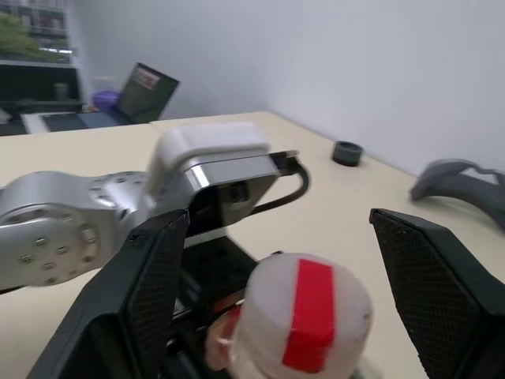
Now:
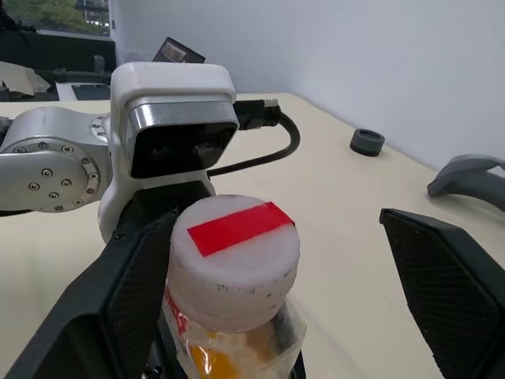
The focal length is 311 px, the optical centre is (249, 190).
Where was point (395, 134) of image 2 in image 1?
[371, 143]
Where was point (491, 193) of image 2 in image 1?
[467, 193]
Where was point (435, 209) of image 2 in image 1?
[420, 210]
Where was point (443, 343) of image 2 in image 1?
on the gripper
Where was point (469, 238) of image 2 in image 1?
on the gripper
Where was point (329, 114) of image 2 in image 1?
[305, 127]
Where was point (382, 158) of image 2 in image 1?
[362, 167]
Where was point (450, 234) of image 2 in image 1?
on the gripper
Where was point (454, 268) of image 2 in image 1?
on the gripper
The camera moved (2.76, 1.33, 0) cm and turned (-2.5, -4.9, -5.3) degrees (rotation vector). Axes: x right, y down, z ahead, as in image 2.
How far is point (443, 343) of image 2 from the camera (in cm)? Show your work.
Match in image 1: it moves with the camera, so can't triangulate
Estimated depth ≈ 7.2 cm
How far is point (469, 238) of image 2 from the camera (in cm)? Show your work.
Match in image 1: it moves with the camera, so can't triangulate
Estimated depth ≈ 7.4 cm
